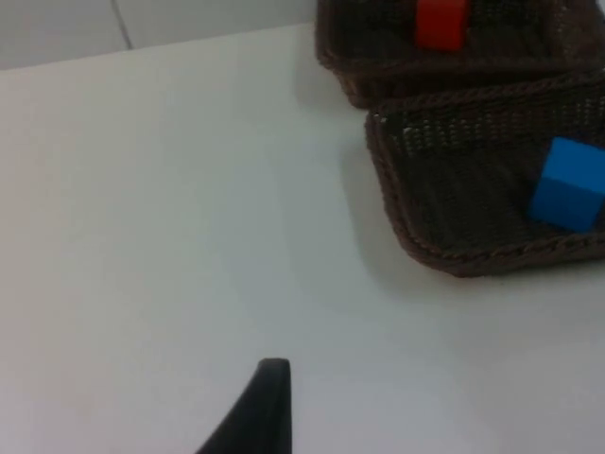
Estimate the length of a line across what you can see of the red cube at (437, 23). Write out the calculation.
Actual span ≈ 5.4 cm
Opposite edges: (415, 23), (466, 25)
Span in pixels = √((466 - 415)² + (25 - 23)²) = 51 px
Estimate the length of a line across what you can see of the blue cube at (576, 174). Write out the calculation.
Actual span ≈ 6.8 cm
Opposite edges: (559, 226), (586, 145)
Span in pixels = √((586 - 559)² + (226 - 145)²) = 85 px
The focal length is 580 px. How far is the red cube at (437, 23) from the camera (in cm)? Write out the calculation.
Depth = focal length × actual span / span in pixels = 580 × 5.4 / 51 = 61.4 cm
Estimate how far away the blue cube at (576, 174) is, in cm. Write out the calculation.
Depth = focal length × actual span / span in pixels = 580 × 6.8 / 85 = 46.4 cm
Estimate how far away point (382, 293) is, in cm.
47.4
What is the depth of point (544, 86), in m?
0.530
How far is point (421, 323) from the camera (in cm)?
45.4
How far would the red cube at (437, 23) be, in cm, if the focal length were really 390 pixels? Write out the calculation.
Depth = focal length × actual span / span in pixels = 390 × 5.4 / 51 = 41.3 cm
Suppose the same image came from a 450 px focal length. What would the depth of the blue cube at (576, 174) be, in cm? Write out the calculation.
Depth = focal length × actual span / span in pixels = 450 × 6.8 / 85 = 36.0 cm
